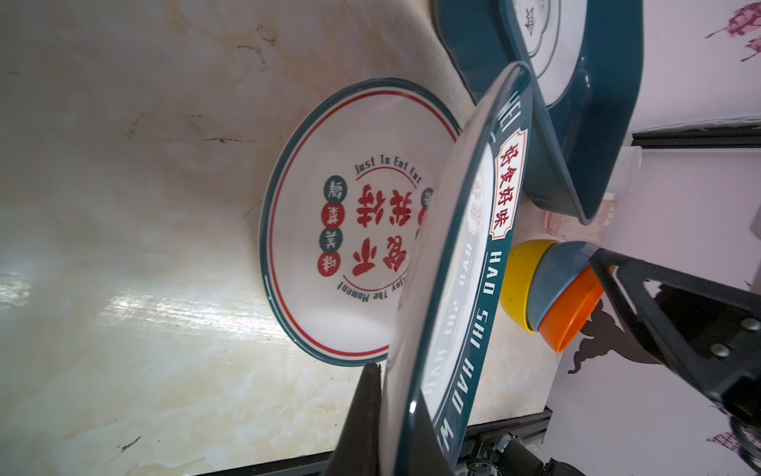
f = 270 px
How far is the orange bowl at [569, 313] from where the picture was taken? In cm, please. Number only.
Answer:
26.2
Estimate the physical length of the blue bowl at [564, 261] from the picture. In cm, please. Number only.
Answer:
9.1
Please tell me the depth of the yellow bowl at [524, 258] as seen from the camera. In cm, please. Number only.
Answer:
31.2
